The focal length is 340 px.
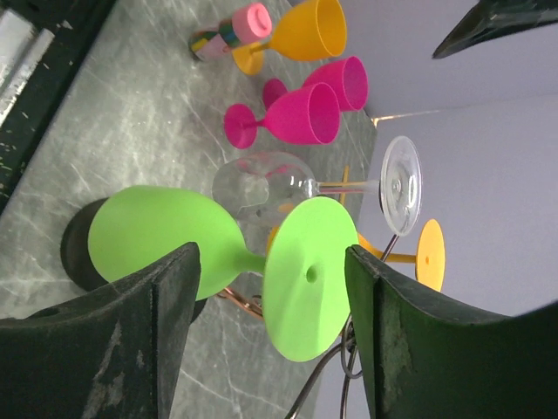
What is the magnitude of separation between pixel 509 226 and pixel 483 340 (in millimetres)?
787

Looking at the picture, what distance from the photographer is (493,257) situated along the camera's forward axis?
70.0 cm

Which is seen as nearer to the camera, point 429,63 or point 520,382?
point 520,382

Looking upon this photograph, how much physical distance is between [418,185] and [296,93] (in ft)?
0.86

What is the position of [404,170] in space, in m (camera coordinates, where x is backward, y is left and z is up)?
(-0.244, -0.085, 0.026)

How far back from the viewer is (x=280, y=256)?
14.5 cm

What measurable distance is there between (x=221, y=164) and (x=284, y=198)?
0.29m

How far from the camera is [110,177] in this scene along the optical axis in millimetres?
412

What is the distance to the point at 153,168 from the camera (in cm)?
45.6

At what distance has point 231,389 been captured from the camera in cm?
58.4

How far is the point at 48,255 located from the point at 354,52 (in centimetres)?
71.6

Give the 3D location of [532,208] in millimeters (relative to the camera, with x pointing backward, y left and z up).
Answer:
(-691, -503, -2)

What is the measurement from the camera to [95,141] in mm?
398

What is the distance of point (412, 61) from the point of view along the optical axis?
76.3 centimetres

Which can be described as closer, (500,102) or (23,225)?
(23,225)

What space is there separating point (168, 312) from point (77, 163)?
1.145 ft

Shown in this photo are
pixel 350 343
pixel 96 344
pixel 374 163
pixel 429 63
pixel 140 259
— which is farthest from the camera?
pixel 374 163

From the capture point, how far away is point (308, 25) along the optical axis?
45.5 cm

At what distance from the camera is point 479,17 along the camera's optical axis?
285 millimetres

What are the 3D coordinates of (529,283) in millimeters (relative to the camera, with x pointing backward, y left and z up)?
(-648, -467, -146)

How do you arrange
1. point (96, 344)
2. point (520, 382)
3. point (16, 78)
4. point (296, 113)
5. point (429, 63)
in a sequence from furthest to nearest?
point (429, 63), point (296, 113), point (16, 78), point (96, 344), point (520, 382)

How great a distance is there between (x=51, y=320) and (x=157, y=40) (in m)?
0.48

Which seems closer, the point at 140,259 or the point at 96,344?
the point at 96,344
